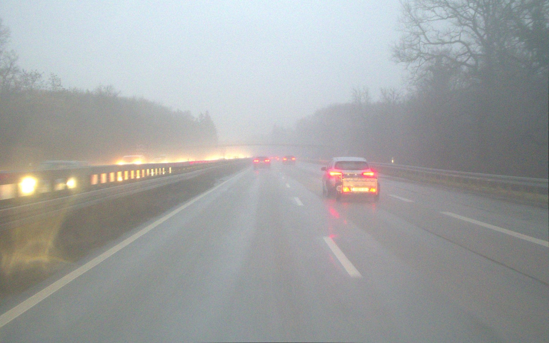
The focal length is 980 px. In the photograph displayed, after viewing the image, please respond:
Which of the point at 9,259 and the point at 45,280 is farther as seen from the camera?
the point at 9,259

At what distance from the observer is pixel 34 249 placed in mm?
13852

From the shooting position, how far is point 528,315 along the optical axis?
9583mm

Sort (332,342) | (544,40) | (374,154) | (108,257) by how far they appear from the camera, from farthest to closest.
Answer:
(544,40) > (374,154) > (108,257) > (332,342)

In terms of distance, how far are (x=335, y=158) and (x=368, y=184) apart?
137cm

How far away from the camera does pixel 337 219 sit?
1256 inches

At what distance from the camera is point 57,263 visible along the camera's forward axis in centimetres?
1345

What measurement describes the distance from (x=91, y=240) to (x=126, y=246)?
598 mm

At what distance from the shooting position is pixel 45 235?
17.1 metres

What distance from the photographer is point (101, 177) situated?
2295 centimetres

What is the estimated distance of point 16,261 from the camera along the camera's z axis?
41.0 feet

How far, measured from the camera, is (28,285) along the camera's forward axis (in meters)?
10.9

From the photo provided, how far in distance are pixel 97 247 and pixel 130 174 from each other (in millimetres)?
12131

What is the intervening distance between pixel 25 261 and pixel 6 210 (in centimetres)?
225

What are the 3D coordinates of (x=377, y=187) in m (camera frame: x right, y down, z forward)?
(3.40, 0.61, 31.89)

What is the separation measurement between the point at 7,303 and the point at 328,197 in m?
22.5

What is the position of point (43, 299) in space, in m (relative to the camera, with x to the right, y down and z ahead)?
(-2.36, 1.35, 10.12)

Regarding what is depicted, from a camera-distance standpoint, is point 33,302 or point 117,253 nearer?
point 33,302

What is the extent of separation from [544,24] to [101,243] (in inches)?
1869

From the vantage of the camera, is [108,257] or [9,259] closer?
[9,259]

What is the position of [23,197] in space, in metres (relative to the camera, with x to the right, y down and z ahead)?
(-4.09, 0.49, 16.06)

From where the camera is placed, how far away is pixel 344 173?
31929 millimetres

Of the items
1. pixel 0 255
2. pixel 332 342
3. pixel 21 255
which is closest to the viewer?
pixel 332 342
